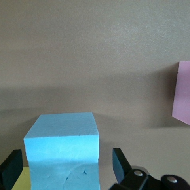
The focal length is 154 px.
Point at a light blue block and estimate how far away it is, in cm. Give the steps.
Pixel: (63, 152)
Endpoints: (26, 152), (98, 151)
Span in pixels = √((98 − 26)² + (152 − 151)²) = 72 px
Physical span ≈ 5.5 cm
Depth = focal length × physical span ÷ span in pixels = 154 × 5.5 ÷ 72 = 11.8 cm
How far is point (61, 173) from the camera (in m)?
0.119
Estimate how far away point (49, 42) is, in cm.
16.0
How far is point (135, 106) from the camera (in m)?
0.173
